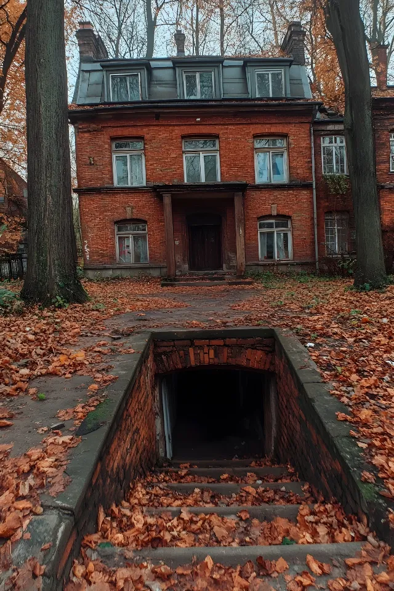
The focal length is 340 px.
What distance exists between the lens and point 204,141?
49.6 feet

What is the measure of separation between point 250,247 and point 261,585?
47.6 feet

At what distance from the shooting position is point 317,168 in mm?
15812

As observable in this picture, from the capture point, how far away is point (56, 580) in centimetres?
142

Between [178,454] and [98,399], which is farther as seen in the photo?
[178,454]

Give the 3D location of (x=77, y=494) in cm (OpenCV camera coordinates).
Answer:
(-63, 105, 179)

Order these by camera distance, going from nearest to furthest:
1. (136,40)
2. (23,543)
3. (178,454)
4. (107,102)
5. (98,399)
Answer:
(23,543), (98,399), (178,454), (107,102), (136,40)

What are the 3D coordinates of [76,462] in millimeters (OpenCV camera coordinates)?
(-743, 1026, 2068)

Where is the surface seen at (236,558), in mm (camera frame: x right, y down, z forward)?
(197, 1306, 1672)

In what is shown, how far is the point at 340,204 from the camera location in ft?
52.1

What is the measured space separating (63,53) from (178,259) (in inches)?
364

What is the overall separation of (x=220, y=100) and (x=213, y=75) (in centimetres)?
173

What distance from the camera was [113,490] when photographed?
2.41 metres

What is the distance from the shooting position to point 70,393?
10.3ft

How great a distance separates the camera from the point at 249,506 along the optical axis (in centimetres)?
242

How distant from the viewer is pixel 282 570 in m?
1.58

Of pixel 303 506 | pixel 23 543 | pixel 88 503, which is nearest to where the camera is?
pixel 23 543

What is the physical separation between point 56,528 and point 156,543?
2.00 ft

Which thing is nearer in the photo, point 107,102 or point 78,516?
point 78,516

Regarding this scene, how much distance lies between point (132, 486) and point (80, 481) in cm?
119

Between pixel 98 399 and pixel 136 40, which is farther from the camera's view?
pixel 136 40

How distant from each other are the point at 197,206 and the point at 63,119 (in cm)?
866

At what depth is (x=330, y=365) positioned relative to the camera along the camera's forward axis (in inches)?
146
